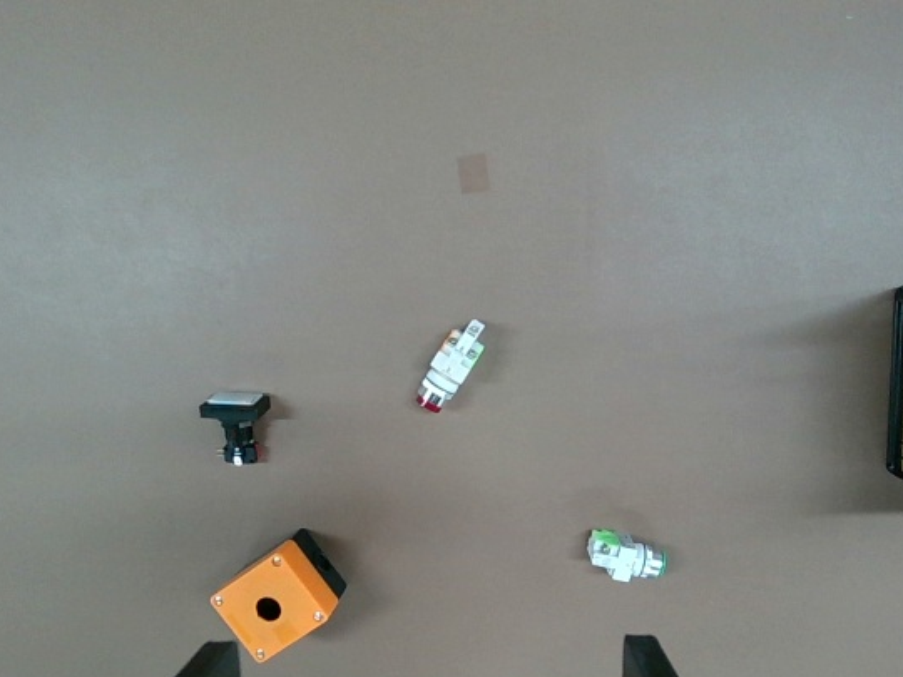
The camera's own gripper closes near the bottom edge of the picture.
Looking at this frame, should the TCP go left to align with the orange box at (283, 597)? Yes
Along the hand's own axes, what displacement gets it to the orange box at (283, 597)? 151 millimeters to the left, 127 millimeters down, 361 millimeters forward
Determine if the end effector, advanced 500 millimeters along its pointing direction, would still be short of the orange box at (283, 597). No
